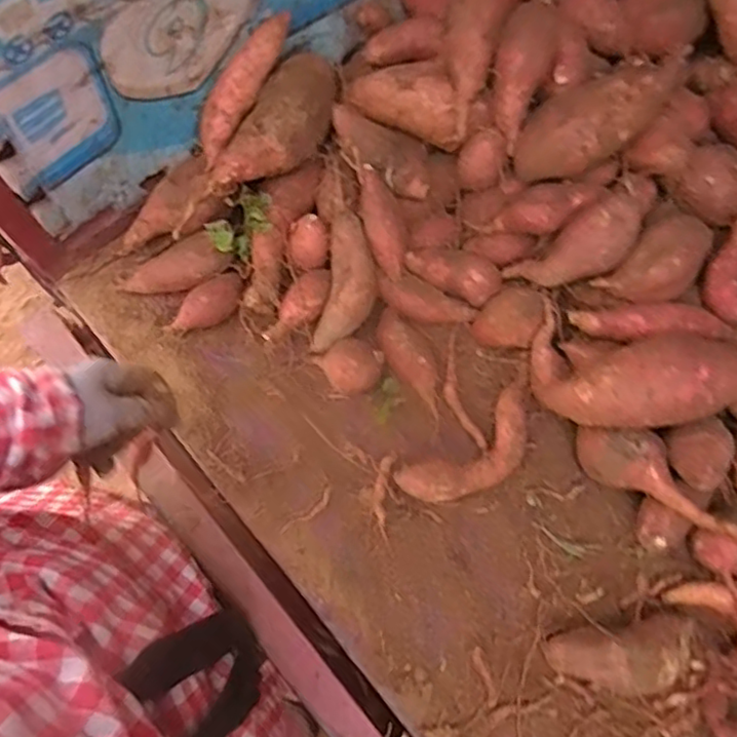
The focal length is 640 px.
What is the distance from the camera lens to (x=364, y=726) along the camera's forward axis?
0.586 meters

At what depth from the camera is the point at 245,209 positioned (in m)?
0.649

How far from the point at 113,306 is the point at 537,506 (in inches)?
18.87

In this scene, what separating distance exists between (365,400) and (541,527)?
209mm

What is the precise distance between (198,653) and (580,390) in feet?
1.208

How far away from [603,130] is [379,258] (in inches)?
9.23

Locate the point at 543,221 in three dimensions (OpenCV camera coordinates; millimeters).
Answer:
(173, -145, 630)

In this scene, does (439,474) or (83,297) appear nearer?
(439,474)

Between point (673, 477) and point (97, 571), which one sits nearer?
point (97, 571)

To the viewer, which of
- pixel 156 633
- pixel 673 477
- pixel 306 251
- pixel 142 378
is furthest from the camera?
pixel 306 251

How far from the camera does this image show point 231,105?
2.026 ft

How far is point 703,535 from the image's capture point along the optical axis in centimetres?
58.5

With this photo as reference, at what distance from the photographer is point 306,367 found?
65.0 centimetres

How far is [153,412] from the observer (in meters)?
0.495

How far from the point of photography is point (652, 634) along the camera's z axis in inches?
21.73

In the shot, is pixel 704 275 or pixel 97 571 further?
pixel 704 275

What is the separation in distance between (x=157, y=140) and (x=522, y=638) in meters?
0.587

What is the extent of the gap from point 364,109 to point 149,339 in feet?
1.080

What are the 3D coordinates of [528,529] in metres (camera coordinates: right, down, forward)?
(0.154, 0.155, 0.615)

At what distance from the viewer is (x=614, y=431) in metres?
0.591

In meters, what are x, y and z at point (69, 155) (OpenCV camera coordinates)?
(-0.262, -0.186, 0.559)

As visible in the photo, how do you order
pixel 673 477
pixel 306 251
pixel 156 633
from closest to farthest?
pixel 156 633, pixel 673 477, pixel 306 251

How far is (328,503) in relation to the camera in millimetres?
613
